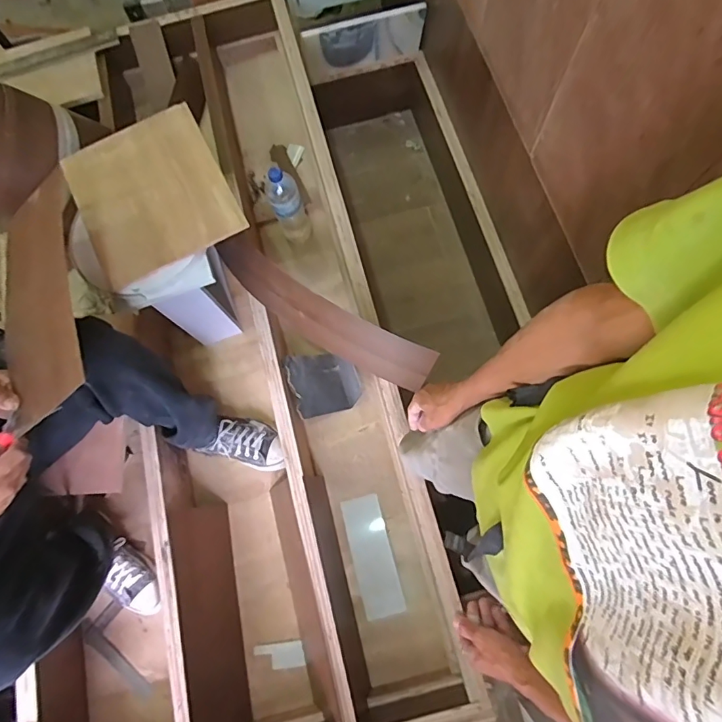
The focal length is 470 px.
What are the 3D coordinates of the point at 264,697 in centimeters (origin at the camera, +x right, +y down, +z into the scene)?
(-21.3, 74.7, 104.0)

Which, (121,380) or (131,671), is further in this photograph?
(131,671)

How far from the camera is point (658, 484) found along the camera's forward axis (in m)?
0.23

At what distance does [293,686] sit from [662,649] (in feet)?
3.38

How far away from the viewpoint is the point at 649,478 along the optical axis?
239 millimetres

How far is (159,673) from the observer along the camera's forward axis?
3.558 ft

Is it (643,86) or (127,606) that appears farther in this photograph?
(127,606)

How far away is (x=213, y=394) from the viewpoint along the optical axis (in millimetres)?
1219

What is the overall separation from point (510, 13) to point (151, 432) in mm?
1153

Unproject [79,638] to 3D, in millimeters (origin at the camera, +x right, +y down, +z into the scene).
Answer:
(-668, 659, 1111)

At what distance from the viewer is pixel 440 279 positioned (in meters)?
1.53

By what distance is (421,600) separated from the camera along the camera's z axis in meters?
1.05

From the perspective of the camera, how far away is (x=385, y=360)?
1009 mm

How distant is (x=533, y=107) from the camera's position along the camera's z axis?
966mm

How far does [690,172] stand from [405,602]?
963 mm

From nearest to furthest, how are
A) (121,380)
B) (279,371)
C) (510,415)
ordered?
(510,415) < (121,380) < (279,371)

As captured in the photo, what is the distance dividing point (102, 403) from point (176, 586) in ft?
1.41

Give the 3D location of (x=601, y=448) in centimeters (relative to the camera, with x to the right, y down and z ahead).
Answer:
(14.2, 5.2, 27.7)

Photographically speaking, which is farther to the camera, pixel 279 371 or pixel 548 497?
pixel 279 371

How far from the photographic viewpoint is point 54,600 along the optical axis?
0.78 m

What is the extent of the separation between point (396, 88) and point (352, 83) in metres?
0.15

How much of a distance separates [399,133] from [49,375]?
1.46 meters

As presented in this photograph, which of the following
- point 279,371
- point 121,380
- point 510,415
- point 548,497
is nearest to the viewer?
point 548,497
